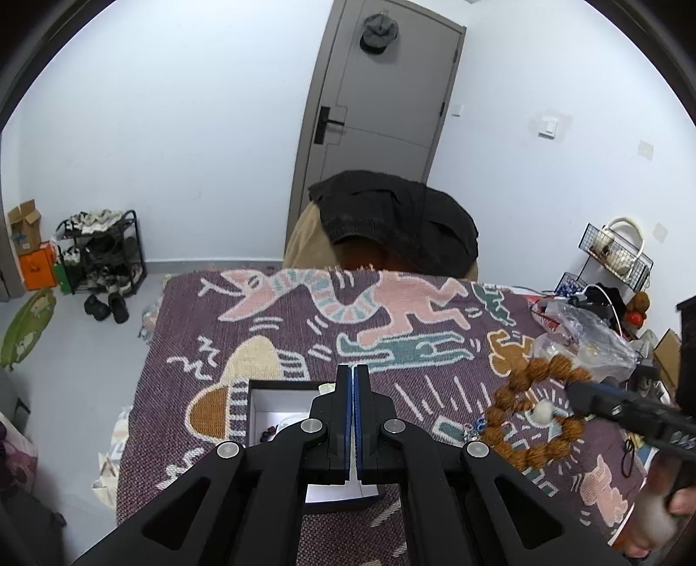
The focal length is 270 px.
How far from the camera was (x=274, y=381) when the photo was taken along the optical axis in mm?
232

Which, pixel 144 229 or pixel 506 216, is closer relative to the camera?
pixel 506 216

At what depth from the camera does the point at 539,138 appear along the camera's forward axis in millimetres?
794

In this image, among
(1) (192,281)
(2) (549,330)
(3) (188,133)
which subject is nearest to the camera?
(1) (192,281)

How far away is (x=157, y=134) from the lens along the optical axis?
989mm

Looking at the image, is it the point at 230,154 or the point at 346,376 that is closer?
the point at 346,376

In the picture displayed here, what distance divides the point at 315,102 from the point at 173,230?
114.6cm

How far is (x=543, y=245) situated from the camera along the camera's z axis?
2.907 feet

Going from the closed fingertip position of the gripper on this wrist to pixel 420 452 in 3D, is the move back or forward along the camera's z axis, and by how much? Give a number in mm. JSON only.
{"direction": "back", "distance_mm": 65}

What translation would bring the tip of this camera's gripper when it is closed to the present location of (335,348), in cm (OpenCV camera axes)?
(-2.0, 2.7, 22.6)

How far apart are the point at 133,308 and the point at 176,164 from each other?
0.88m

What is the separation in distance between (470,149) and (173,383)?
1.64m

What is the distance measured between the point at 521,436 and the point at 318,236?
56.2 centimetres

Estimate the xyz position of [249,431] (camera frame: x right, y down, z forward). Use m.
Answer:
(-0.083, 0.107, 0.193)

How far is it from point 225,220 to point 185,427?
5.018 ft

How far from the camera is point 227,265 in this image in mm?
1649

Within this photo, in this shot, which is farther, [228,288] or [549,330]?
[549,330]

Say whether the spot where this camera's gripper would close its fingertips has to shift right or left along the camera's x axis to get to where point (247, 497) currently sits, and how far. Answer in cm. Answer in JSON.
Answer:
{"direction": "left", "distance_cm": 2.9}

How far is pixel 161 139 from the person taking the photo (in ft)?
3.33

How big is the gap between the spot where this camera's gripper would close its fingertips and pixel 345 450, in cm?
5.8

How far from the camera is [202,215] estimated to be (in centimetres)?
139.9

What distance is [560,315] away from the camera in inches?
17.26

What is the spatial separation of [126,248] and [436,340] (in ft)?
5.64

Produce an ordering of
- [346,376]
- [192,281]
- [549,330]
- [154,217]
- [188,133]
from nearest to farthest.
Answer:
[346,376]
[192,281]
[549,330]
[188,133]
[154,217]

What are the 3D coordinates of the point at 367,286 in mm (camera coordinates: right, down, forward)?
(30, -28, 457)

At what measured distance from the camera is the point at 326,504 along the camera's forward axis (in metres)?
0.15

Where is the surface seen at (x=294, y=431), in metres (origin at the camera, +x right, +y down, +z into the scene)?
(-0.017, 0.040, 0.076)
